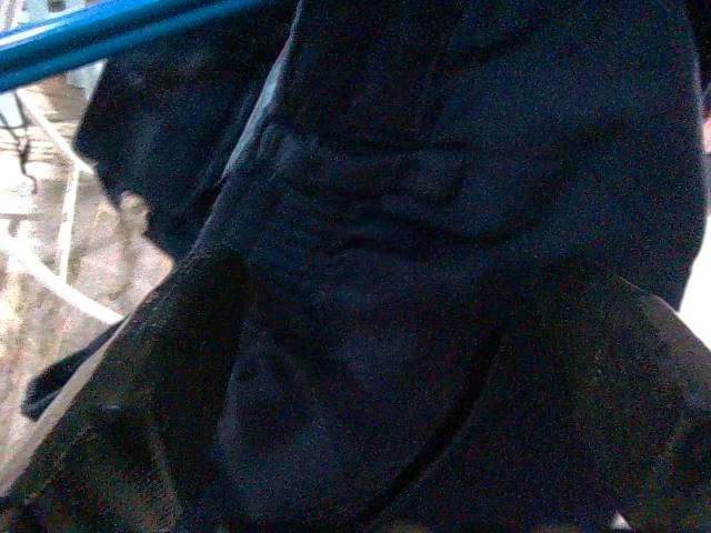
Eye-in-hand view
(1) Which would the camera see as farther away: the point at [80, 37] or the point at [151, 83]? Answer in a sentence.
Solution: Depth comparison of the point at [80, 37] and the point at [151, 83]: the farther is the point at [151, 83].
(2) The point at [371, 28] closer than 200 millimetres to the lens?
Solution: yes
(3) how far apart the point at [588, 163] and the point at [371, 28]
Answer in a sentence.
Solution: distance from the point at [588, 163] to the point at [371, 28] is roughly 53 millimetres
